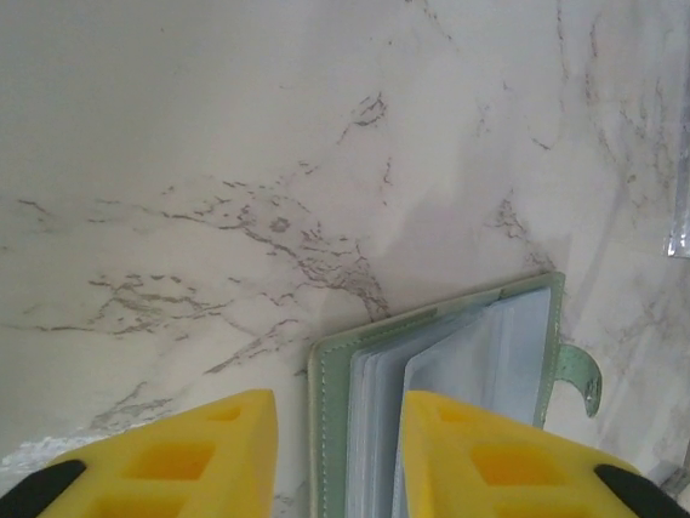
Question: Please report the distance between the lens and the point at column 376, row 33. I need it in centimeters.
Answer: 13.5 centimetres, roughly.

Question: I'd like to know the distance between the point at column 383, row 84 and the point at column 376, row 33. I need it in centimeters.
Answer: It comes to 1.4 centimetres.

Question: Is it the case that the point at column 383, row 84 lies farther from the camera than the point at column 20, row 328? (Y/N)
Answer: Y.

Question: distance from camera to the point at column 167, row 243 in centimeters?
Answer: That's 10.5 centimetres.

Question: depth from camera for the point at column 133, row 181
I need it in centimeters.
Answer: Estimated at 9.8 centimetres.

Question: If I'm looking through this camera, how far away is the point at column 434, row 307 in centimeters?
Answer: The point at column 434, row 307 sits about 17.2 centimetres away.

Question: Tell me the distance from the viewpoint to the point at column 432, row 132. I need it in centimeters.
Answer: Its depth is about 15.9 centimetres.

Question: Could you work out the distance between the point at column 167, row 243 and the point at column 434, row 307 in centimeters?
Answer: Approximately 10.1 centimetres.

